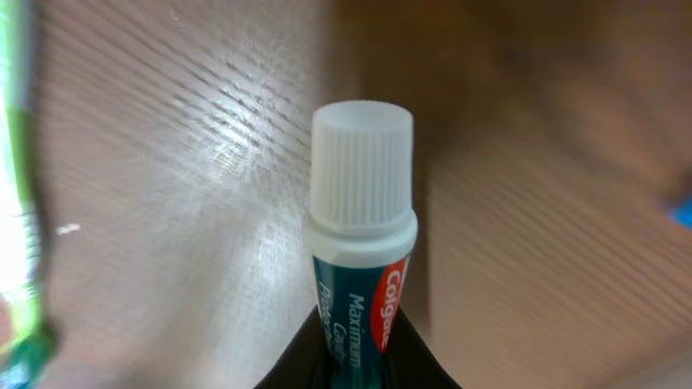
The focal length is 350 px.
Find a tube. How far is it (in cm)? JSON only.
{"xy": [359, 222], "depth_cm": 5.4}
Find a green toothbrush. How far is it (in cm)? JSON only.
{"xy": [29, 347], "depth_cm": 14.6}
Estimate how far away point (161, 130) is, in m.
0.108
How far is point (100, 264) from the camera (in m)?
0.135
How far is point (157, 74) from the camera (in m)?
0.100
